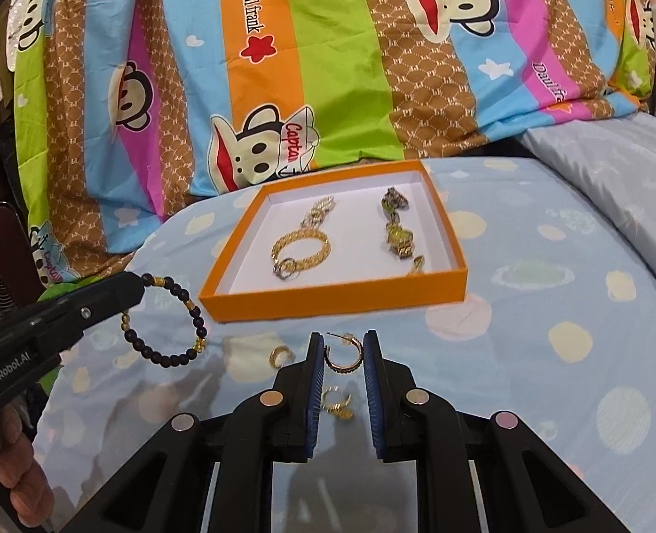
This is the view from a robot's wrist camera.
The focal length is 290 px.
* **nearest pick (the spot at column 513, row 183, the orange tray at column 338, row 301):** orange tray at column 338, row 301
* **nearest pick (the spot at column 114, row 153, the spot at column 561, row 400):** spot at column 561, row 400
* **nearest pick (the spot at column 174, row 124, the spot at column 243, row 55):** spot at column 243, row 55
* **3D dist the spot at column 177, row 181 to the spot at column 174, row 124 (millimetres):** 152
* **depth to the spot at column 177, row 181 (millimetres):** 508
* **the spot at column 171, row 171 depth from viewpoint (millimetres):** 529
